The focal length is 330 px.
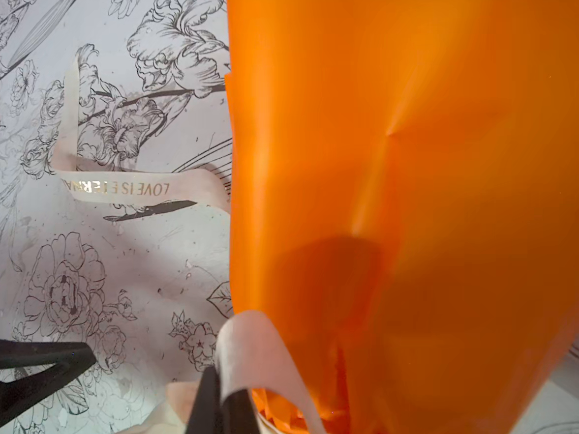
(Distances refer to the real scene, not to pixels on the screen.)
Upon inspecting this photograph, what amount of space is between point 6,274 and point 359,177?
359 mm

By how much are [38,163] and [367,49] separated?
13.32 inches

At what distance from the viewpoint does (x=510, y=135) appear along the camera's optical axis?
9.8 centimetres

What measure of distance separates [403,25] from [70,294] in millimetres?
287

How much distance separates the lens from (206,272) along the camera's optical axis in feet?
0.69

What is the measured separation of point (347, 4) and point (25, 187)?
35.1cm

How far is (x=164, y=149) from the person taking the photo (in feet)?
0.78

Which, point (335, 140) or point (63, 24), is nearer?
point (335, 140)

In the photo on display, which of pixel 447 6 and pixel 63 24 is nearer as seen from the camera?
pixel 447 6

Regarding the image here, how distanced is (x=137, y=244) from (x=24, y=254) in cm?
15.1

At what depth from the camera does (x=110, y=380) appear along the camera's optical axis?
0.23 metres

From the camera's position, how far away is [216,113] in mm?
225

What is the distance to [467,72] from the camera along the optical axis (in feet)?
0.32

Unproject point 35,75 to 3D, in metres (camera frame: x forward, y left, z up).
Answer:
(0.317, 0.286, 0.150)

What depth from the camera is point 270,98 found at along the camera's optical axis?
110mm

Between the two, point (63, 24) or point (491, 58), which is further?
point (63, 24)

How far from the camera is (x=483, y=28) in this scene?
9.2cm

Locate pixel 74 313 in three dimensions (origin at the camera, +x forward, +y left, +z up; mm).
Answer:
(248, 177, -75)

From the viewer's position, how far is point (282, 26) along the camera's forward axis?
0.10 m

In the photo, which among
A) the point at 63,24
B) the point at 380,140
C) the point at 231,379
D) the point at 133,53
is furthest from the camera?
the point at 63,24

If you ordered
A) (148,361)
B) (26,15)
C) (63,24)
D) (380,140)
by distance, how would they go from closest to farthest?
1. (380,140)
2. (148,361)
3. (63,24)
4. (26,15)

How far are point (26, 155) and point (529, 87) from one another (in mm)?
397

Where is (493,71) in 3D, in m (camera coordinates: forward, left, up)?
(0.095, -0.050, 0.035)
